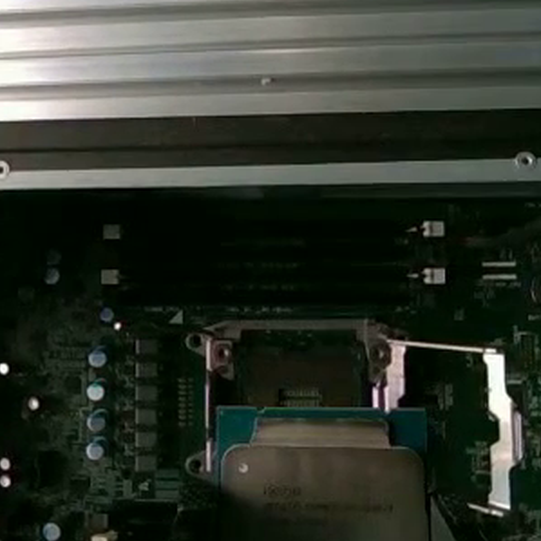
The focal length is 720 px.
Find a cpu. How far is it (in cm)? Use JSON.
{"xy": [321, 522], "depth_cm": 13.7}
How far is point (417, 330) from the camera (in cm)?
32.4
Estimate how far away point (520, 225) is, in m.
0.33
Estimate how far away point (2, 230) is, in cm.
34.5
